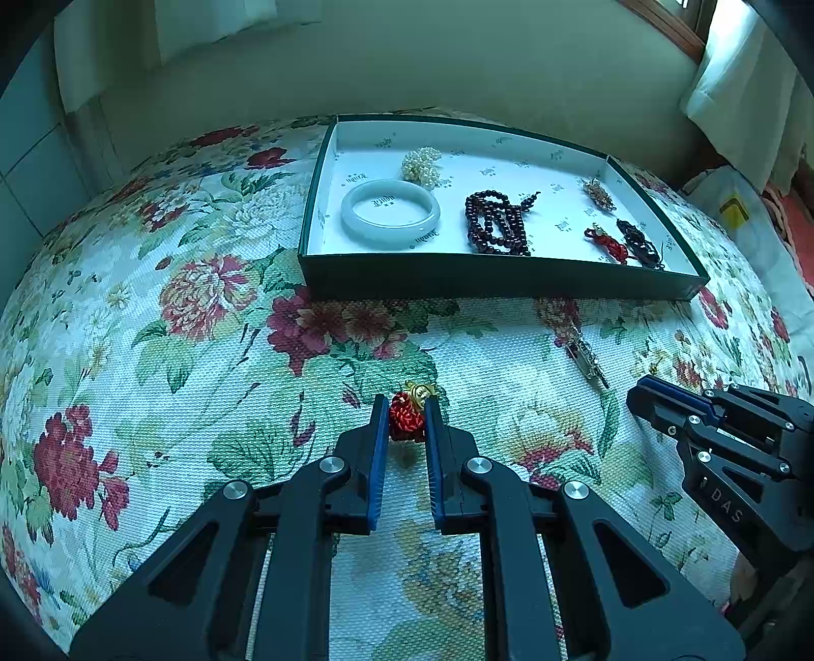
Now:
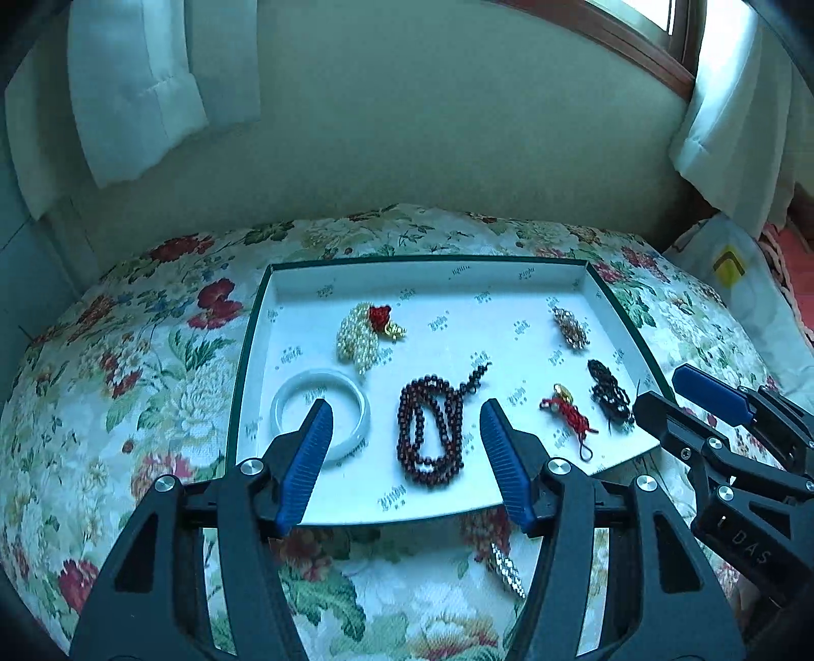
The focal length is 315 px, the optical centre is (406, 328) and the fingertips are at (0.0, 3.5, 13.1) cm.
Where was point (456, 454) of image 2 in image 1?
[522, 244]
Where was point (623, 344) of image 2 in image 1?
[646, 218]
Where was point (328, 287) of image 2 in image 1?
[387, 141]
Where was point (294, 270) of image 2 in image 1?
[357, 122]
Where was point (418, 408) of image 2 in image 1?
[485, 209]
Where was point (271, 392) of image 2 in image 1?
[340, 198]
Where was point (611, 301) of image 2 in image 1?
[632, 185]
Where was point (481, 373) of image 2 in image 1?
[532, 200]
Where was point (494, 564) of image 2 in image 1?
[574, 350]
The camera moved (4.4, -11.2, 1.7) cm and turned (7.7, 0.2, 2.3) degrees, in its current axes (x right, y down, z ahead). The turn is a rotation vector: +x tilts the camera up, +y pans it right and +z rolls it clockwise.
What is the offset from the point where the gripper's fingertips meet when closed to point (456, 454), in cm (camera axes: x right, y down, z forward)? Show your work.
Match in image 1: (522, 244)
Lens distortion: too large to triangulate
Depth by eye ≈ 18.6 cm
Right of the camera ≈ 3.1 cm
Down from the camera ≈ 8.0 cm
From the fingertips = (right, down, depth) − fingertips = (3.1, 8.0, 18.6) − (0.0, 3.5, 13.1) = (3.1, 4.5, 5.5) cm
Between the fingers? no
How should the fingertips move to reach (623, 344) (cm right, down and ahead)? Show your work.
Match in image 1: (646, 218)
Lens distortion: too large to triangulate
Depth by eye ≈ 25.2 cm
Right of the camera ≈ 21.1 cm
Down from the camera ≈ 1.5 cm
From the fingertips = (right, down, depth) − fingertips = (21.1, 1.5, 25.2) − (0.0, 3.5, 13.1) = (21.1, -2.0, 12.1) cm
Between the fingers? no
